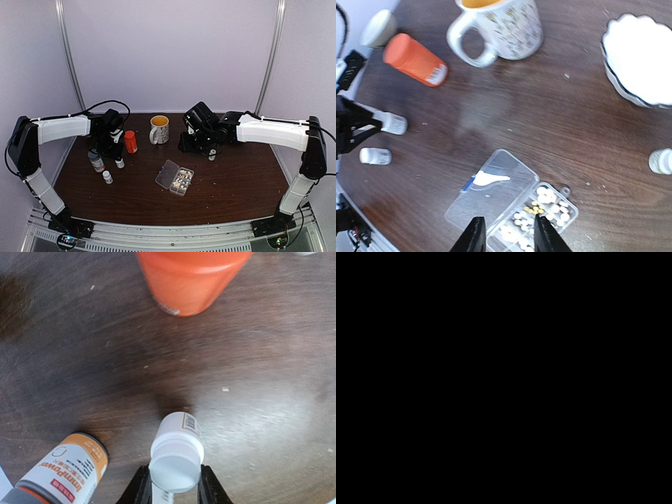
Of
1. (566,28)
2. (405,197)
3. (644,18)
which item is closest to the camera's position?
(644,18)

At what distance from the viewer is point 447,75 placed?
315 mm

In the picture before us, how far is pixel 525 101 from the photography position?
261mm

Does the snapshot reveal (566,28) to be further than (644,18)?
Yes

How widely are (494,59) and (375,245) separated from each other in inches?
20.05

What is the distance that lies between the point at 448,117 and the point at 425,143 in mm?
65

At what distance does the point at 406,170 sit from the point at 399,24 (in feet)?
1.356

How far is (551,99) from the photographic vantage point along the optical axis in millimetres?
249

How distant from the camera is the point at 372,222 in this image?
1.068ft

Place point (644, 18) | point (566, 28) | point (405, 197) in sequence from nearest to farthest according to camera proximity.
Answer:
point (644, 18) → point (566, 28) → point (405, 197)

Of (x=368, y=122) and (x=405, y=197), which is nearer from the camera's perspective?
(x=368, y=122)

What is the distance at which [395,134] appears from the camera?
33.6 cm

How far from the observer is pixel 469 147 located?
0.275 meters

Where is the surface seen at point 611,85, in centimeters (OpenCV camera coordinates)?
(15.2, -5.6, 22.4)

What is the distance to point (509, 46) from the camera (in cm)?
23.4

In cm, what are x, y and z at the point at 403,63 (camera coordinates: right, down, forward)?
(-14.8, -9.2, 23.2)

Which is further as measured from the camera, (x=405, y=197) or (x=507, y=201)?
(x=405, y=197)

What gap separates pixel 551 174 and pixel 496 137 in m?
0.093

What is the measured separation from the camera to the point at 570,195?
218mm

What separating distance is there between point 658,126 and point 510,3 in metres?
0.246

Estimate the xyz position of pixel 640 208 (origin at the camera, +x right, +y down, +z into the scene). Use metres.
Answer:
(0.182, 0.111, 0.182)

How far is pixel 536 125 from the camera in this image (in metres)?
0.249

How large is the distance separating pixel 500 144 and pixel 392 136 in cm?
24.1
